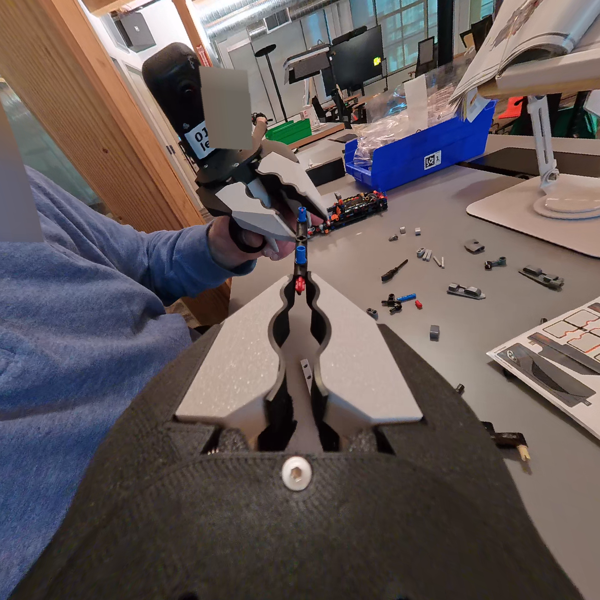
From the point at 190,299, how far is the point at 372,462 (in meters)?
0.911

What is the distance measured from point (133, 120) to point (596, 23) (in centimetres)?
84.0

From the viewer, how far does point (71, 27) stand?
0.521 meters

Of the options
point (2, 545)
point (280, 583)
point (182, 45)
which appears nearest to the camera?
point (280, 583)

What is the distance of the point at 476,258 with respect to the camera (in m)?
0.340

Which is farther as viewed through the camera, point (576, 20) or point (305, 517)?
point (576, 20)

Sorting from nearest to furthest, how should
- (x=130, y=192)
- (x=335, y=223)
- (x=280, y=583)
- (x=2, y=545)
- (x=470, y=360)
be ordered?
(x=280, y=583) < (x=2, y=545) < (x=470, y=360) < (x=335, y=223) < (x=130, y=192)

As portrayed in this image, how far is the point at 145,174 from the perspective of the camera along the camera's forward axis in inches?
26.06

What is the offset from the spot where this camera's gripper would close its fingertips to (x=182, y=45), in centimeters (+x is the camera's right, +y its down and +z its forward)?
(-8.9, -17.7, 3.8)

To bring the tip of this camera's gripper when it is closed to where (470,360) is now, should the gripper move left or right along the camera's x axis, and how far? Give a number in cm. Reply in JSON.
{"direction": "right", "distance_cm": 16.0}

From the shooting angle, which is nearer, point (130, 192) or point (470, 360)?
point (470, 360)

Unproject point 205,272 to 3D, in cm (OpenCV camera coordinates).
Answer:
(-14.1, -4.0, 37.7)

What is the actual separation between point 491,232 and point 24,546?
55.0cm

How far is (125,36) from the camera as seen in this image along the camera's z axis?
4.232 meters

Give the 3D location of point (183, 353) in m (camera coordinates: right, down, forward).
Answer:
(-0.037, 0.017, 0.080)

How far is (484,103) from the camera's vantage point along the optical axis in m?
0.462

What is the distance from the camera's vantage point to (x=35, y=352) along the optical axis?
0.174m

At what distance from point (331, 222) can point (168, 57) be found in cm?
39.1

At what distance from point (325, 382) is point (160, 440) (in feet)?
0.142

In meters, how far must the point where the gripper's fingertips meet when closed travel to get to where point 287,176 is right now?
0.103

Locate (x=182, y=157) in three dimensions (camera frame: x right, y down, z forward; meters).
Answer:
(-2.177, -2.628, 4.659)

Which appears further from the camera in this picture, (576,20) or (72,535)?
(576,20)

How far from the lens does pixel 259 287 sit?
1.541ft

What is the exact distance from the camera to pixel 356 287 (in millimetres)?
376

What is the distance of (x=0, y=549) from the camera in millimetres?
134

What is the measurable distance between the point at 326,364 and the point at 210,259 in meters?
0.319

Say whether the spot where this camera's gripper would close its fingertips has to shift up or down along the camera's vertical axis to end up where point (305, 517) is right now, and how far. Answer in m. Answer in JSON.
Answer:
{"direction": "down", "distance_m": 0.053}
